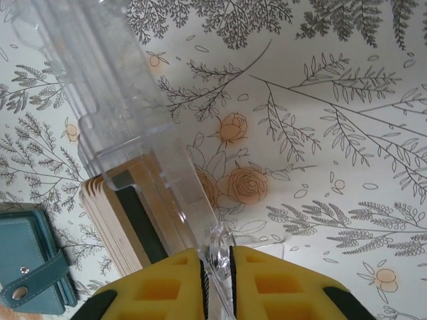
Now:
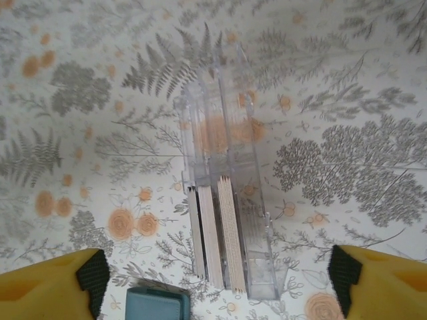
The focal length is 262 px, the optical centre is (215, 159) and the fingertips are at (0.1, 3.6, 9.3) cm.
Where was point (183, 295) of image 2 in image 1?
[34, 211]
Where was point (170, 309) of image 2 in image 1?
[23, 230]
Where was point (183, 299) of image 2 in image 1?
[35, 215]
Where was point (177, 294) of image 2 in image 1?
[30, 211]
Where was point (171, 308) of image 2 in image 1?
[23, 229]
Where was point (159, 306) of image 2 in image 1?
[10, 229]
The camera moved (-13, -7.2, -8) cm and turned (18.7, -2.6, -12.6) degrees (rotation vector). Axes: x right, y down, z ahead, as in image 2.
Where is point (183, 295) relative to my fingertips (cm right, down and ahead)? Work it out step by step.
Same point in image 1: (34, 211)
Lens distortion: small
Without the rotation = (34, 211) rotated by (-18.7, 2.6, 12.6) degrees = (17, 260)
Parallax in x = 17 - 183 = -166 px
Pixels from centre = 17 - 215 = -198 px
Depth = (focal length * move right - pixels from centre * move ahead) / parallax = (262 * (-13) - (-198) * (-8)) / (-166) = (-3406 - 1584) / (-166) = -4990 / (-166) = 30.1 cm
Right of the camera: about -3.8 cm
Down from the camera: about 15.8 cm
From the fingertips = (right, down, depth) - fingertips = (-3.8, 15.8, 30.1) - (0.1, 3.6, 9.3) = (-3.9, 12.2, 20.8) cm
Between the fingers? no
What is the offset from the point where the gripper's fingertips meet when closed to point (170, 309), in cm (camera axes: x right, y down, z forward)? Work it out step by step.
Same point in image 1: (23, 230)
Lens distortion: small
Without the rotation = (23, 230) rotated by (-18.7, 2.6, 12.6) degrees = (-3, 279)
Parallax in x = -3 - 170 = -173 px
Pixels from centre = -3 - 215 = -218 px
Depth = (focal length * move right - pixels from centre * move ahead) / parallax = (262 * (-13) - (-218) * (-8)) / (-173) = (-3406 - 1744) / (-173) = -5150 / (-173) = 29.8 cm
Right of the camera: about -5.2 cm
Down from the camera: about 17.3 cm
From the fingertips = (right, down, depth) - fingertips = (-5.2, 17.3, 29.8) - (0.1, 3.6, 9.3) = (-5.3, 13.7, 20.5) cm
Between the fingers? no
